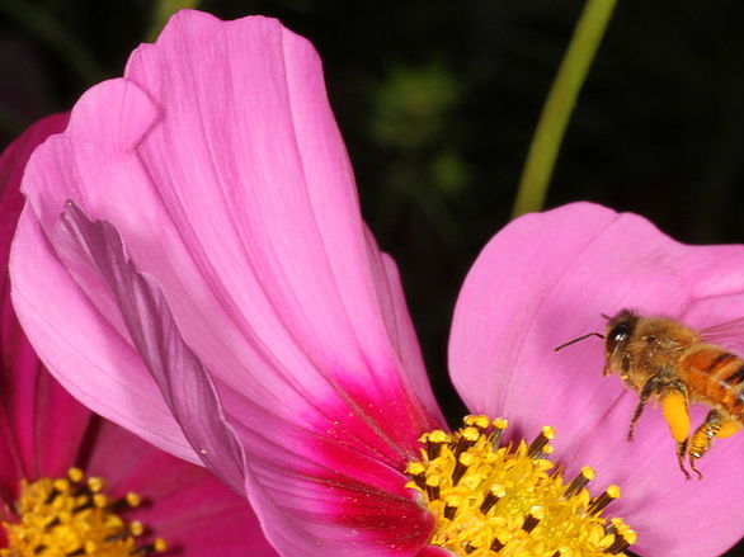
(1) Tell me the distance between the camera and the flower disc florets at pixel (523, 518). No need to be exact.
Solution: About 6 inches.
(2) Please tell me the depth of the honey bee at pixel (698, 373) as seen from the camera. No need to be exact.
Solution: Estimated at 6 inches.
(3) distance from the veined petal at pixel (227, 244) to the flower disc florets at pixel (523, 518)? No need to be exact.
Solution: It's about 1 inch.
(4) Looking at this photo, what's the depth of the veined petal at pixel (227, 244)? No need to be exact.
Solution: Estimated at 5 inches.
